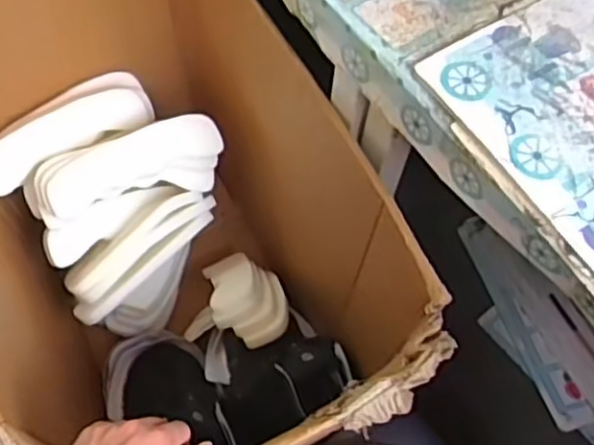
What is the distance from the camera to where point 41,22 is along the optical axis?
3.186ft

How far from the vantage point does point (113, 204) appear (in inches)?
41.80

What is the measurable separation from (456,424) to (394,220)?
2.230 ft

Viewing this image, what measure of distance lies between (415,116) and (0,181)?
68.6cm

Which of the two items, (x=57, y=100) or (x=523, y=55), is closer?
(x=523, y=55)

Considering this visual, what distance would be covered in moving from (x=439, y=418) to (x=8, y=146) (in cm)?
87.2

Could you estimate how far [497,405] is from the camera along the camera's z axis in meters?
1.277

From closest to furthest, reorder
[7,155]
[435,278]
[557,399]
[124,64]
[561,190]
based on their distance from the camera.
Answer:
[561,190] < [435,278] < [7,155] < [124,64] < [557,399]

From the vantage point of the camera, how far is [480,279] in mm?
1362

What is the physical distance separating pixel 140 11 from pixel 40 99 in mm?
209

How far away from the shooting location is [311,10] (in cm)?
67.0

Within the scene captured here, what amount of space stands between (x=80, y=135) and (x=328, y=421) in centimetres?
67.4

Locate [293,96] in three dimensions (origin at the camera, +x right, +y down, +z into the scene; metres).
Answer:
(-0.006, -0.154, 0.852)

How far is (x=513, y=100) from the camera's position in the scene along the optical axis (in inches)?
22.89

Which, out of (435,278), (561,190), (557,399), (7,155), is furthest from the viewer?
(557,399)

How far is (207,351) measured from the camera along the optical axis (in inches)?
46.51

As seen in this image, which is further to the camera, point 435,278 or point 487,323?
point 487,323

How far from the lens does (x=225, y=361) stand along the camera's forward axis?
1.133m

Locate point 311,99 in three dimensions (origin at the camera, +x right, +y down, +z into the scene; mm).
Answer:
(15, -140, 796)

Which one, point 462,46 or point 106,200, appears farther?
point 106,200

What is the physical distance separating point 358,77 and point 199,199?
0.511 metres

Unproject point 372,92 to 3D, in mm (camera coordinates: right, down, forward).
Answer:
(69, -120, 654)

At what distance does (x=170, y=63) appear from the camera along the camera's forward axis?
3.816ft
